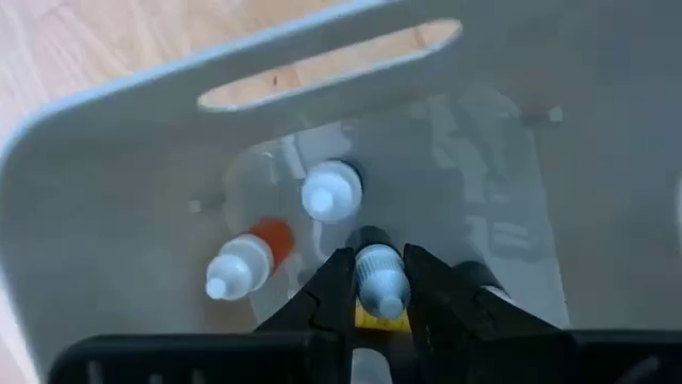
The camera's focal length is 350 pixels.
Input: How far is the point at (x=256, y=254) from me, looking through this camera? In cm, please.
Output: I'd say 11.1 cm.
Input: How distant is the point at (x=536, y=248) from the point at (x=323, y=319)? In cm, please.
Output: Somewhere around 10.6 cm.
Input: need distance the point at (x=351, y=281) to the point at (x=503, y=114)
In cm, please.
Output: roughly 9.0 cm
Input: The point at (x=536, y=248) vs the point at (x=322, y=319), which is nearer the lens?
Output: Looks like the point at (x=322, y=319).
Input: How much distance separates the camera from the point at (x=345, y=210)? In cm, please.
Output: Approximately 11.4 cm.
Input: Which is nearer to the camera, would you say: the point at (x=503, y=114) or the point at (x=351, y=281)?
Output: The point at (x=351, y=281) sits closer.
Input: Tell me the distance between the camera and the point at (x=323, y=319). In cm, please.
Output: Looks like 6.3 cm.
Input: Give me the direct distance from the point at (x=322, y=319) to the point at (x=256, y=254). In cm, please.
Output: It comes to 5.4 cm.
